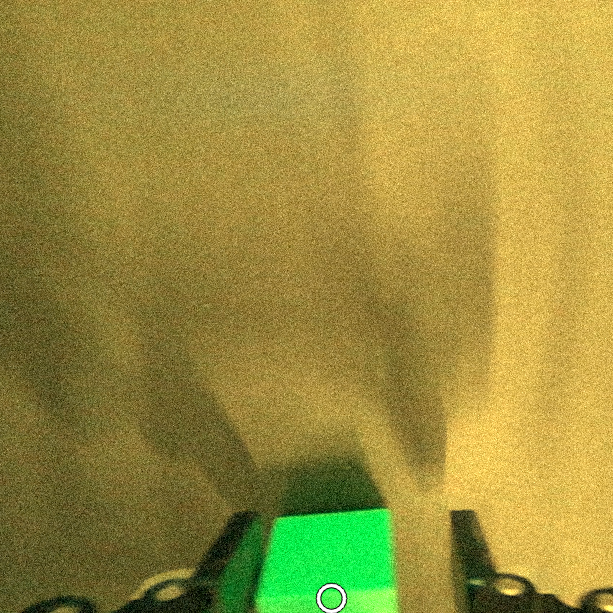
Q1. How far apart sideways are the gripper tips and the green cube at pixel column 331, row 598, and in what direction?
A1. 0.4 centimetres left

